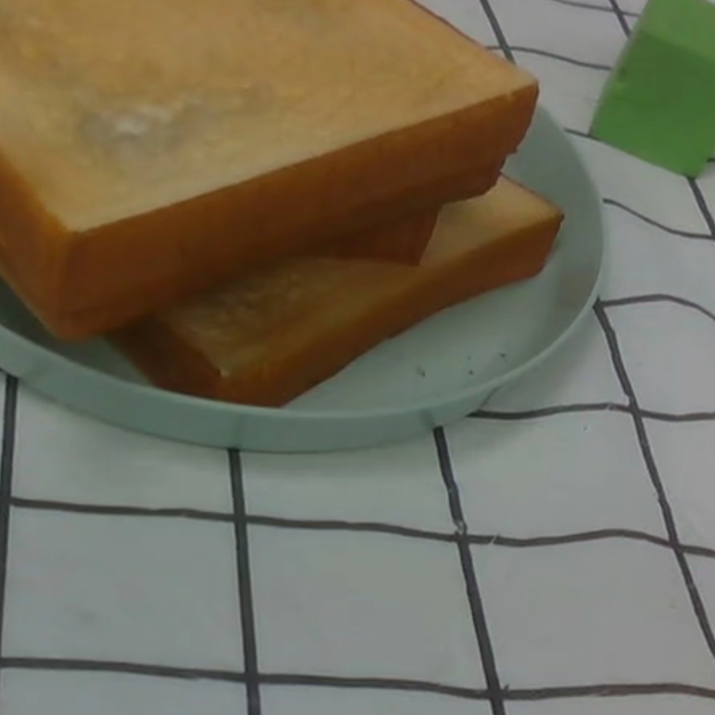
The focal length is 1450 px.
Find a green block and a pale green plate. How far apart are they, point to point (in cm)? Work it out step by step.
Green block: at (677, 87), depth ≈ 39.9 cm
Pale green plate: at (425, 377), depth ≈ 32.6 cm
Gap in the image plane ≈ 11.7 cm
Depth gap = 39.9 - 32.6 = 7.3 cm
Total distance = √(gap in the image plane² + depth gap²) = √(11.7² + 7.3²) = 13.8 cm
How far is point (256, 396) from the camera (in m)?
0.302
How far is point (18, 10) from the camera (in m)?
0.290
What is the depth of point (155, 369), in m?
0.308
